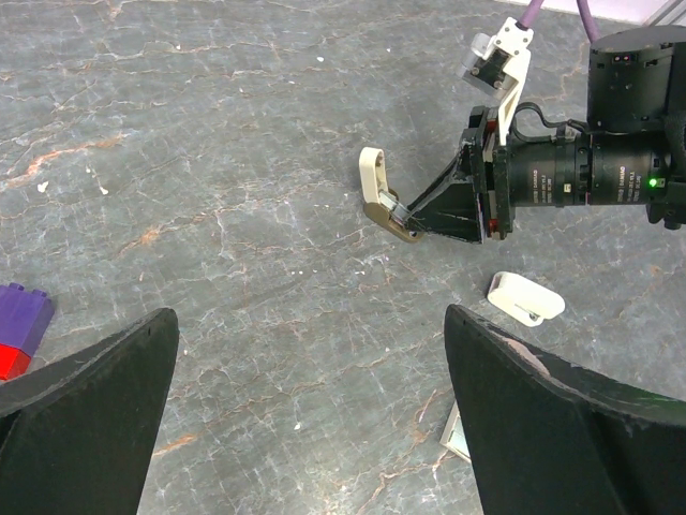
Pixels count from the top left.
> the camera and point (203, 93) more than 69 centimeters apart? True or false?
false
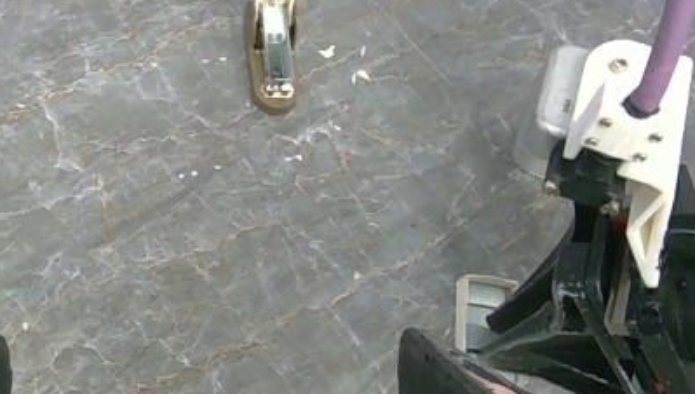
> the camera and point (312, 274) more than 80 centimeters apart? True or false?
false
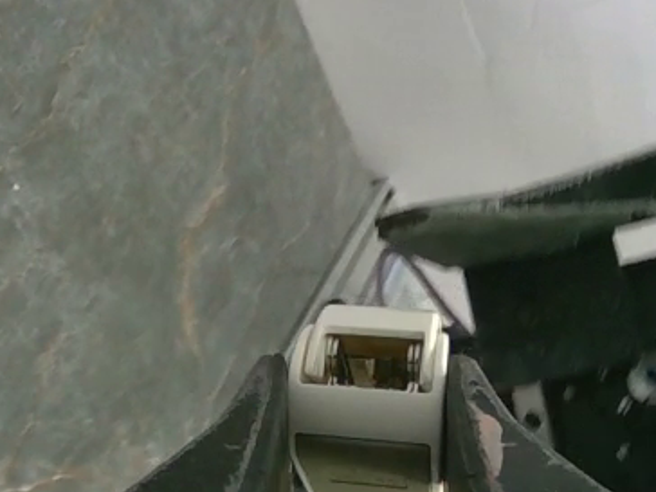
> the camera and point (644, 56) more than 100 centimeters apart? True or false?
false
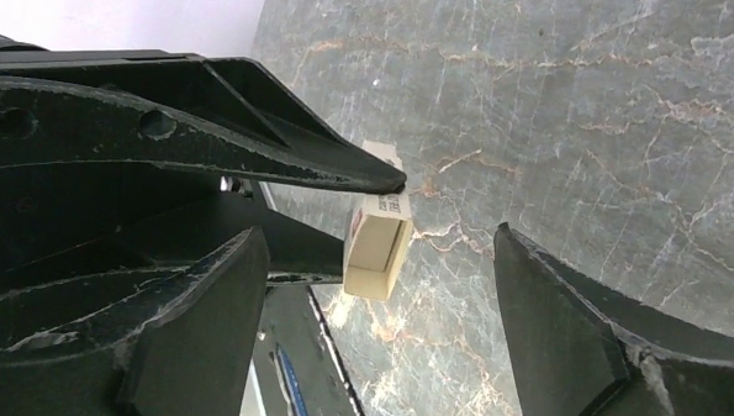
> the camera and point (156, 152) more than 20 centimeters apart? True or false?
false
